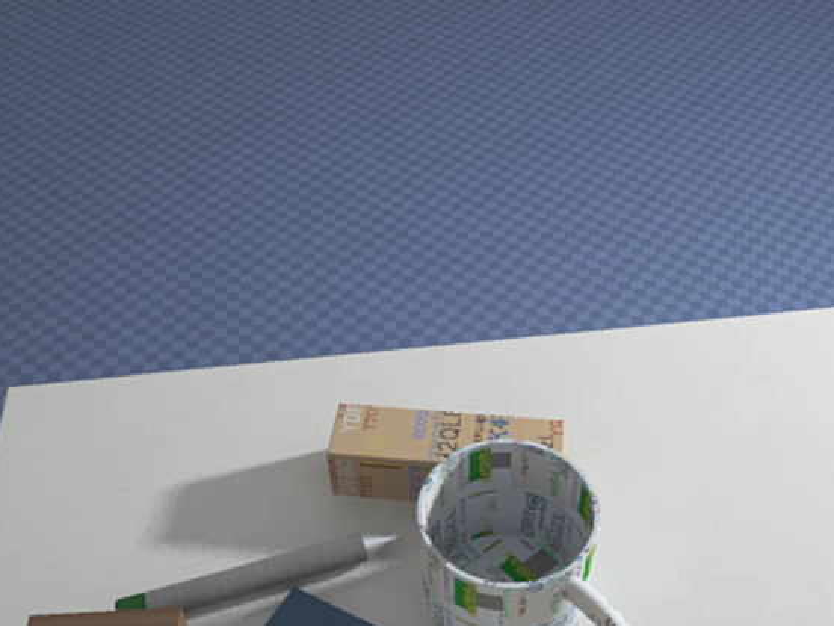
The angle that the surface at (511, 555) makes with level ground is 0 deg.
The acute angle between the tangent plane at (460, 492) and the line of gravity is 1 deg.
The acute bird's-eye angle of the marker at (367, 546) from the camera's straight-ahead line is 75 deg.
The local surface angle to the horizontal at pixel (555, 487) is 89 deg.
